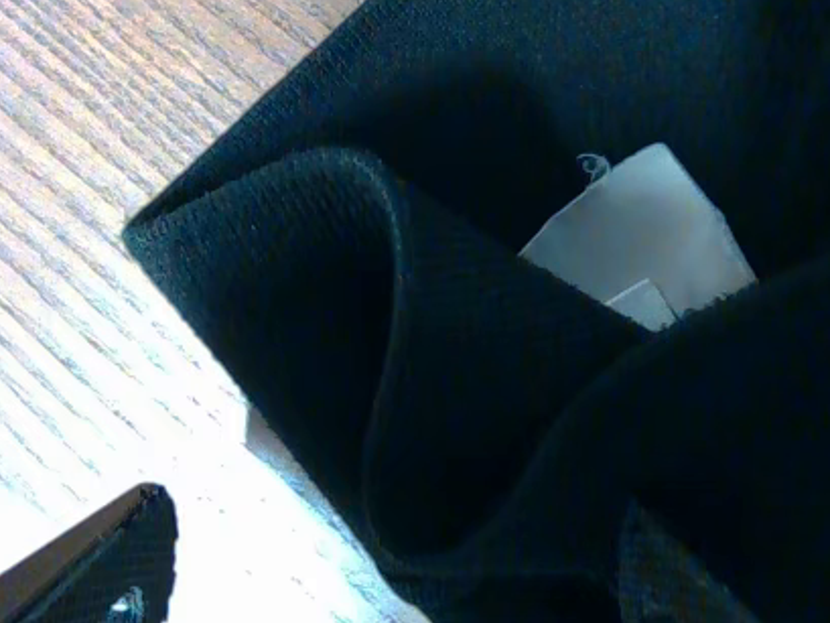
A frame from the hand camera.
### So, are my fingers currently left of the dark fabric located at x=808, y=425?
Yes.

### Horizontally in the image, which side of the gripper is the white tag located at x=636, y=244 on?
Right.

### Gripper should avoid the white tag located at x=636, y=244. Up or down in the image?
Down.

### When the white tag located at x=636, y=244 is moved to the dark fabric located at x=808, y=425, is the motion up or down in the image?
Down.

